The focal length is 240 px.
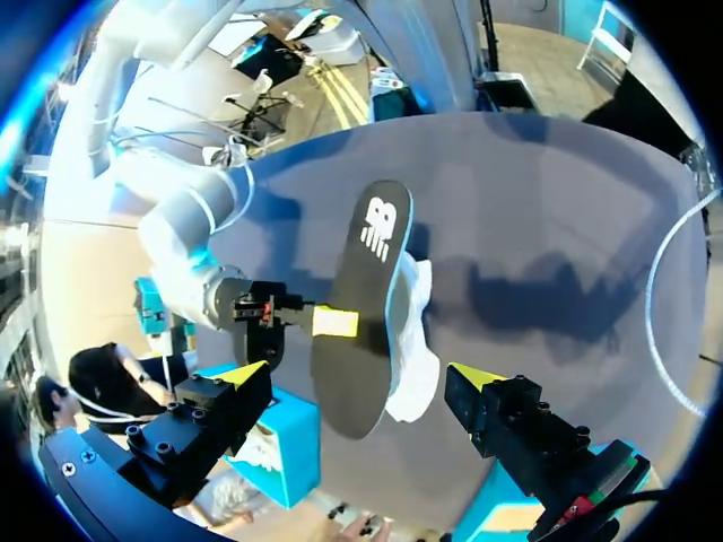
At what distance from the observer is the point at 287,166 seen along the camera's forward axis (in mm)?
560

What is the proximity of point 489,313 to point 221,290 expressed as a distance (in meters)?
0.392

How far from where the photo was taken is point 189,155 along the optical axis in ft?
4.792

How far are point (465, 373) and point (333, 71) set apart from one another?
7.533 ft

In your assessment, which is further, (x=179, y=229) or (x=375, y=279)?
(x=179, y=229)

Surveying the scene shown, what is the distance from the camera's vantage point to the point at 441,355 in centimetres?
37.7

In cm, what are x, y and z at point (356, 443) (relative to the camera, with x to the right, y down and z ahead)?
(-0.7, 37.4, 44.3)

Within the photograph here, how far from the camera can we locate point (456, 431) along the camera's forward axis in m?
0.349

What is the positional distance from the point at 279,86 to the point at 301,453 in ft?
9.376

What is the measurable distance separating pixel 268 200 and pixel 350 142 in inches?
10.57

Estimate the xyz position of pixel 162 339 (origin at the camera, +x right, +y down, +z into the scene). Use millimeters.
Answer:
(-1393, 443, 1217)

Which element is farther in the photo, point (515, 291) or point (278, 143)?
point (278, 143)

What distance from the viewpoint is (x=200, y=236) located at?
0.297 m

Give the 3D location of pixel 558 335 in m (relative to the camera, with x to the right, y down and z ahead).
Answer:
(0.325, 0.097, 0.281)

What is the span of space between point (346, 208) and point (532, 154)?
15.16 inches

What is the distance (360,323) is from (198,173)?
0.359m

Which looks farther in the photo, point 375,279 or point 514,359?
point 514,359

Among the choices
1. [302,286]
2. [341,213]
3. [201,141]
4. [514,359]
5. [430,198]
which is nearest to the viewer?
[514,359]

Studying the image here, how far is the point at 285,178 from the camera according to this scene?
0.561m

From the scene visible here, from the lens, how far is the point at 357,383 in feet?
0.688

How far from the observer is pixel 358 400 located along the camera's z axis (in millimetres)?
206

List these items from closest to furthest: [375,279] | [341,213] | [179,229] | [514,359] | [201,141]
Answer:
[375,279] → [179,229] → [514,359] → [341,213] → [201,141]

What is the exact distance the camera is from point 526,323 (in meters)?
0.311
